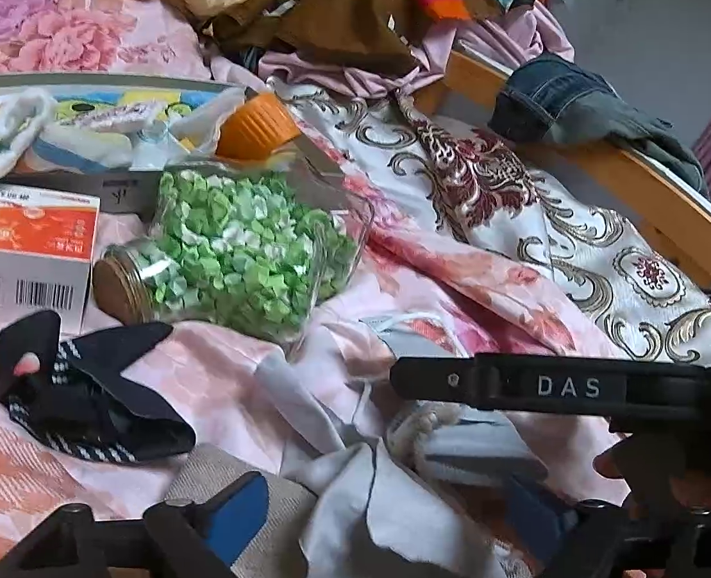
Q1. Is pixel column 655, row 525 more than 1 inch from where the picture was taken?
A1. Yes.

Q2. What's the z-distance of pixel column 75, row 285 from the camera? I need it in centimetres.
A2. ~20.6 centimetres.

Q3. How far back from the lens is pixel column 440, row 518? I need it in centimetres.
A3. ~14.4 centimetres.

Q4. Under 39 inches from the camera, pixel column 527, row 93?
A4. Yes.

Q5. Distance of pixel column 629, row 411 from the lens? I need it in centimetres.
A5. ~13.2 centimetres.

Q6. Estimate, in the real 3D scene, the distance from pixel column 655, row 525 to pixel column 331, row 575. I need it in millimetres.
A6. ~102 millimetres.

